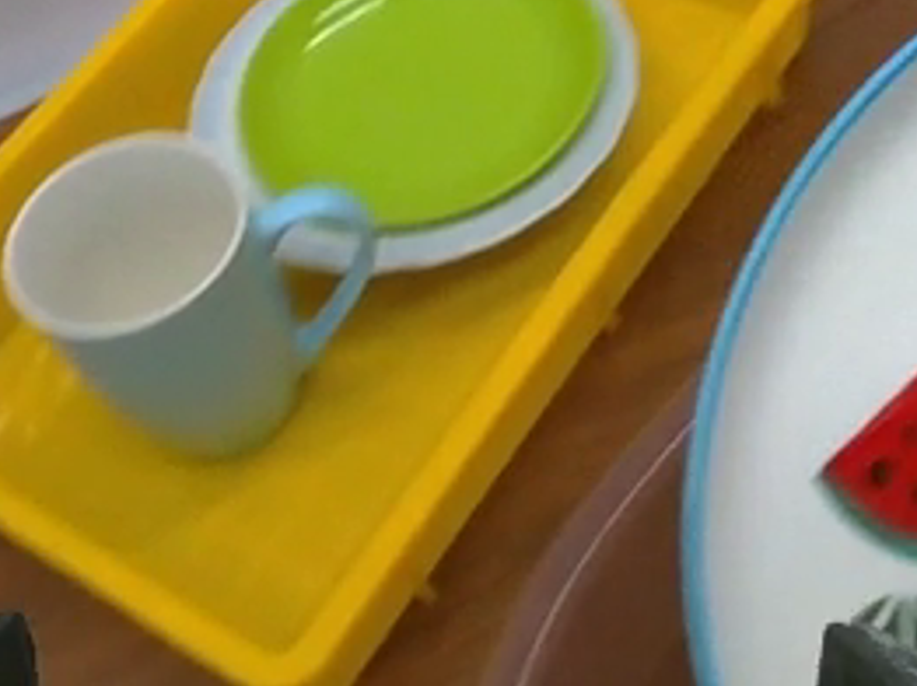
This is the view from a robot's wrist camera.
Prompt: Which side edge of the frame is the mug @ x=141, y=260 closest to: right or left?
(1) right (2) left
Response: 2

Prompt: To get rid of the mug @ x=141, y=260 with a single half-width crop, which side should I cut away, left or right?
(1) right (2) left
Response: 2

